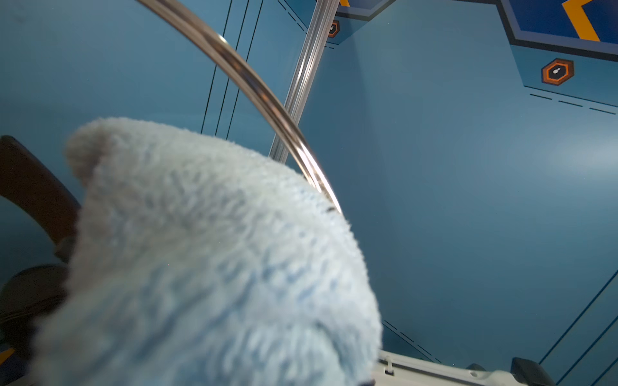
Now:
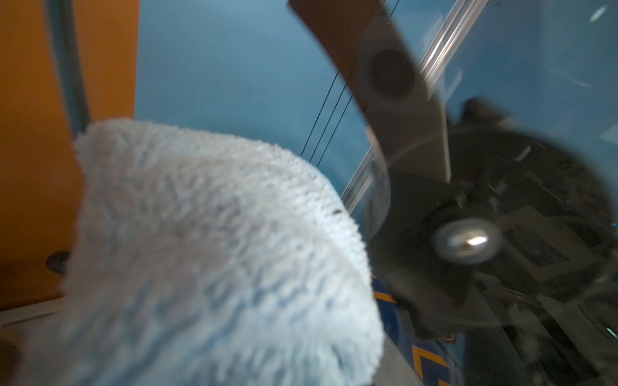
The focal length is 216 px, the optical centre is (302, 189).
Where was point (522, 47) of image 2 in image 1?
[354, 77]
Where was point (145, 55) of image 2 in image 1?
out of view
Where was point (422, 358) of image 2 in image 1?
hidden
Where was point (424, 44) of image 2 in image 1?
[288, 74]
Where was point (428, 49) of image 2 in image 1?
[293, 78]
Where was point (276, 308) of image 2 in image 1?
moved
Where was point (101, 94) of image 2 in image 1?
out of view
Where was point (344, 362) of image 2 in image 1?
moved
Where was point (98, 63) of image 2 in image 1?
out of view
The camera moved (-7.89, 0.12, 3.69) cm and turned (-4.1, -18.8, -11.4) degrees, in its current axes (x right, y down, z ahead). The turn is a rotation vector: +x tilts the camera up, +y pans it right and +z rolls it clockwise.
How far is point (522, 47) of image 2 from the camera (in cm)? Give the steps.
Same point in image 1: (354, 77)
Lens distortion: small, but non-square pixels can throw off triangulation
Depth by eye ≈ 45.4 cm
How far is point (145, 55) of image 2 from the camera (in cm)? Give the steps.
Same point in image 1: out of view, so can't triangulate
Depth by eye ≈ 26.6 cm
